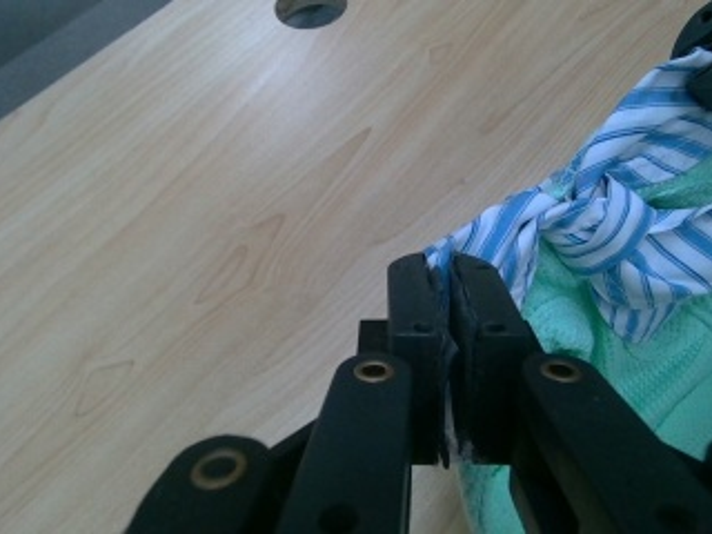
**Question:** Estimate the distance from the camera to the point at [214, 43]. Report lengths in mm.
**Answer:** Looks like 319mm.

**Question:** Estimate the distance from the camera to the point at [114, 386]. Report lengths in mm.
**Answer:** Looks like 223mm.

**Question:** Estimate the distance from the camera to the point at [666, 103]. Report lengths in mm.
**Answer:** Looks like 106mm.

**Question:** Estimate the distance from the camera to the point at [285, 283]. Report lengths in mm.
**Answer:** Looks like 236mm.

